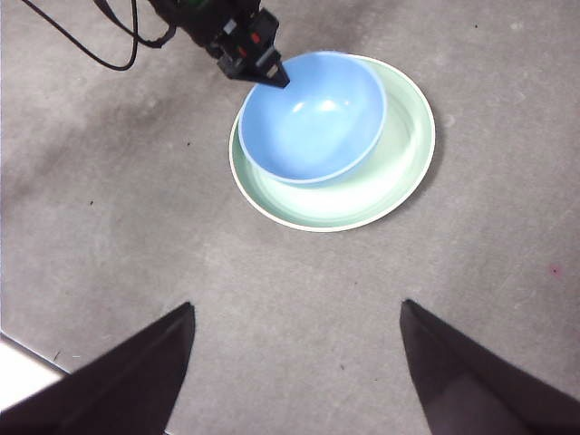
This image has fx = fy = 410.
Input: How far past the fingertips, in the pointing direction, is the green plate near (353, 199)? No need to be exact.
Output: about 0.27 m
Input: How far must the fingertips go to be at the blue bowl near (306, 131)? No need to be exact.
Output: about 0.33 m
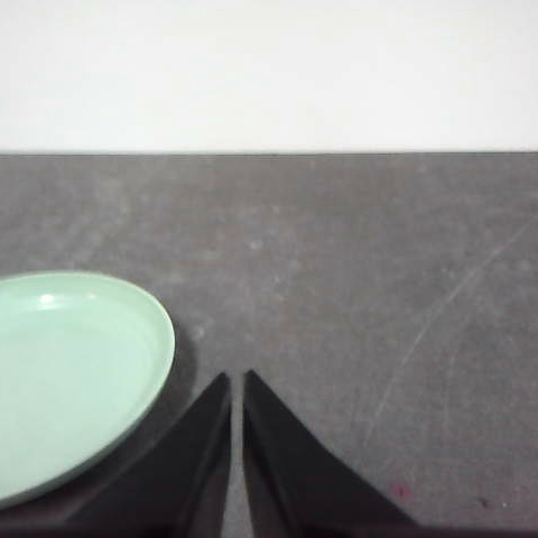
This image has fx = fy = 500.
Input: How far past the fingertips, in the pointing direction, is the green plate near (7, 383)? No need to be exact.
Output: about 0.17 m
